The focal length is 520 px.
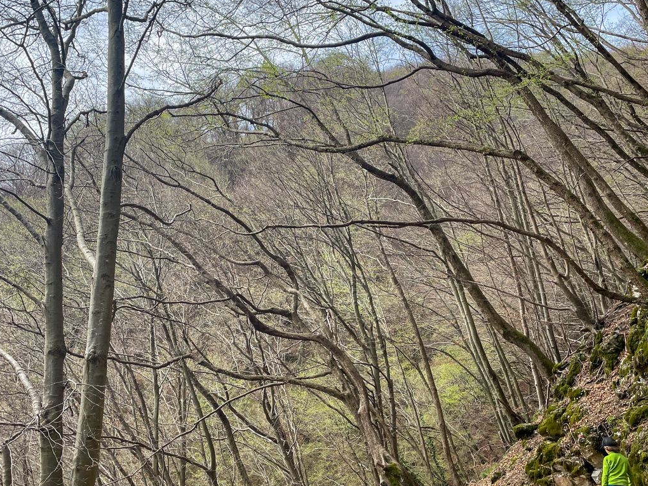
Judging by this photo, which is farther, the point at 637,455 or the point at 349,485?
the point at 349,485

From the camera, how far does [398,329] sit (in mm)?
17286

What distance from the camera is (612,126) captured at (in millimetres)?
7053

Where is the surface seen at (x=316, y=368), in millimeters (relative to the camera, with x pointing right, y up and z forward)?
(-254, -3786, 15619)

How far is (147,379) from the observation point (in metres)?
11.7

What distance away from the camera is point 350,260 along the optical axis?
1048cm

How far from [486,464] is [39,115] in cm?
1178

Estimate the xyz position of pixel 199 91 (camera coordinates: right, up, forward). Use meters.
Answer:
(-1.44, 1.76, 6.01)

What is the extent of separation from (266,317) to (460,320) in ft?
21.0

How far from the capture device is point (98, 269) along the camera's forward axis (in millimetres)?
3869

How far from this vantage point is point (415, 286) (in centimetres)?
1840

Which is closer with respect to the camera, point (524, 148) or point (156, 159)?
point (156, 159)

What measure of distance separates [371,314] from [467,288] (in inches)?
103

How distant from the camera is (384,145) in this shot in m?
9.47

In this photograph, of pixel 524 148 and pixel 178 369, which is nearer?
pixel 178 369

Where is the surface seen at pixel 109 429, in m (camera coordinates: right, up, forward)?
(-3.66, -3.17, 8.63)

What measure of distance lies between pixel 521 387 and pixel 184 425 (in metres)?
12.2

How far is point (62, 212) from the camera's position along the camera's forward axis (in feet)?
14.6

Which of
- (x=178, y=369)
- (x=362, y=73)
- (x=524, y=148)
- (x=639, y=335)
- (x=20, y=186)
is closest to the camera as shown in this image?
(x=20, y=186)

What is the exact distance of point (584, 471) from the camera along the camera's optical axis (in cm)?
623

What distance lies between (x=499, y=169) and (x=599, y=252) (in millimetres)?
4245

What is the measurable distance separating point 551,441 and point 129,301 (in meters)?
6.20

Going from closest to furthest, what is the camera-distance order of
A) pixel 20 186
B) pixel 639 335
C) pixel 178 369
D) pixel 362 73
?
pixel 20 186 < pixel 639 335 < pixel 178 369 < pixel 362 73
